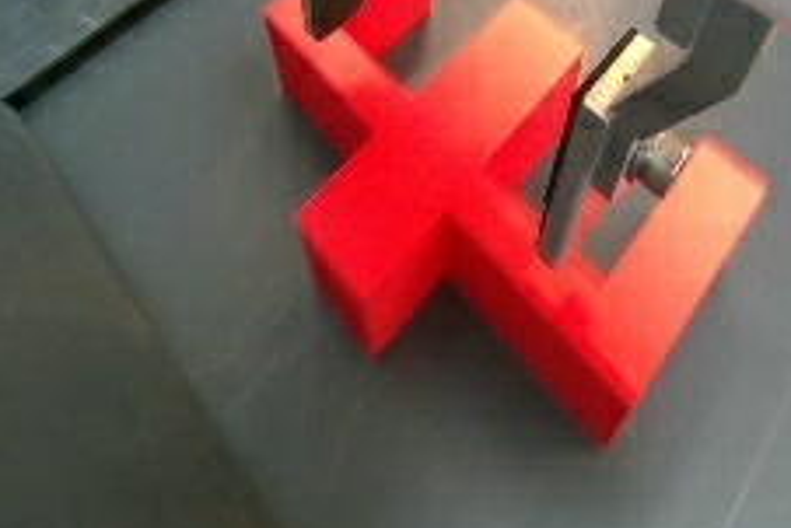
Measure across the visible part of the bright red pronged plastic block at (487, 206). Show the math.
True size ≈ 15.0 cm
Edge pixels: (274, 45), (671, 345)
Apparent size = √((671 − 274)² + (345 − 45)²) = 498 px
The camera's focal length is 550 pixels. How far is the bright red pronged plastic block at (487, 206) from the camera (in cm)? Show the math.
Distance from the camera = focal length × true size ÷ apparent size = 550 × 15.0 ÷ 498 = 16.6 cm
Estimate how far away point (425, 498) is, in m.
0.15
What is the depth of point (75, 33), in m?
0.23
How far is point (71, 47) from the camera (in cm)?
22.9
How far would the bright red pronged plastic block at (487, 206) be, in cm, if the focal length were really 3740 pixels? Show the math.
Distance from the camera = focal length × true size ÷ apparent size = 3740 × 15.0 ÷ 498 = 112.7 cm
